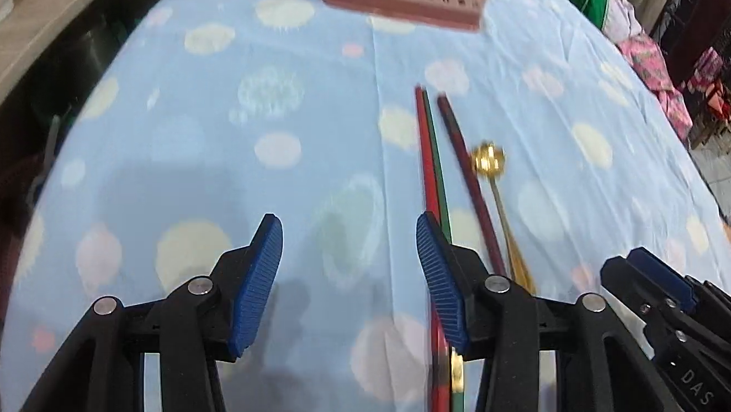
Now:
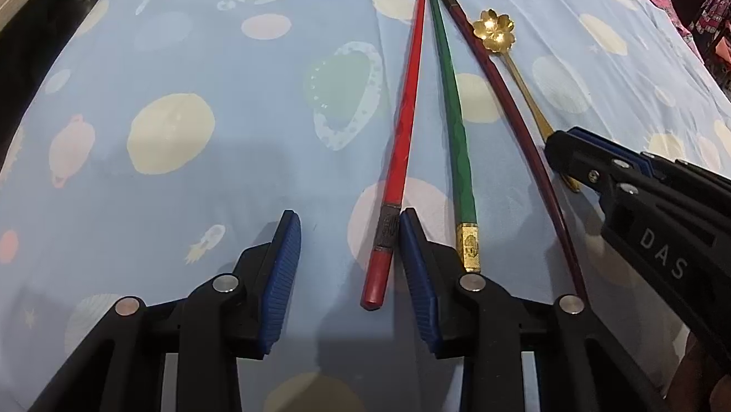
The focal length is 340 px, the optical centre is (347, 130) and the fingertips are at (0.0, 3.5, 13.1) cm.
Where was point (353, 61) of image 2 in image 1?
[359, 200]
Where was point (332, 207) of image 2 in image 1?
[337, 339]
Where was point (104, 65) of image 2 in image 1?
[121, 168]
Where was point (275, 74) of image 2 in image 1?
[288, 209]
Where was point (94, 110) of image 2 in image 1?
[117, 221]
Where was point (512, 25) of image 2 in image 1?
[505, 156]
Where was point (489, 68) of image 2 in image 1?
[479, 202]
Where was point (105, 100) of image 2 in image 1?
[127, 212]
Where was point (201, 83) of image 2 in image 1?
[219, 215]
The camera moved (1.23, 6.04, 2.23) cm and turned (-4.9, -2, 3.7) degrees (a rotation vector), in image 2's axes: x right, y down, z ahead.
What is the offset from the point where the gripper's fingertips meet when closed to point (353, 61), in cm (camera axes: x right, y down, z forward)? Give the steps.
Same point in image 1: (359, 200)
Lens distortion: small
Without the rotation = (359, 200) rotated by (4.9, 2, -3.7) degrees = (374, 169)
Parallax in y = 169 - 61 = 108 px
Pixels from centre = 169 - 130 = 39 px
Depth = (focal length * move down - pixels from centre * move ahead) / parallax = (340 * 6.04 - 39 * 2.23) / 108 = (2053.6 - 86.97) / 108 = 1966.63 / 108 = 18.2 cm
Right of the camera = (x - centre x) * depth / focal length = (353 - 347) * 18.2 / 340 = 0.3 cm
Down from the camera = (y - centre y) * depth / focal length = (61 - 130) * 18.2 / 340 = -3.7 cm
From the fingertips = (right, down, depth) - fingertips = (0.3, -3.7, 18.2) - (0.0, 3.5, 13.1) = (0.3, -7.2, 5.1) cm
Between the fingers? no
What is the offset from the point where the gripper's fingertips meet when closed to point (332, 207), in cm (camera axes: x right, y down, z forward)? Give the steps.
Same point in image 1: (337, 339)
Lens distortion: too large to triangulate
Depth by eye: about 13.0 cm
Right of the camera = (x - centre x) * depth / focal length = (332 - 347) * 13.0 / 340 = -0.6 cm
Down from the camera = (y - centre y) * depth / focal length = (207 - 130) * 13.0 / 340 = 2.9 cm
From the fingertips = (right, down, depth) - fingertips = (-0.6, 2.9, 13.0) - (0.0, 3.5, 13.1) = (-0.6, -0.6, -0.1) cm
Between the fingers? yes
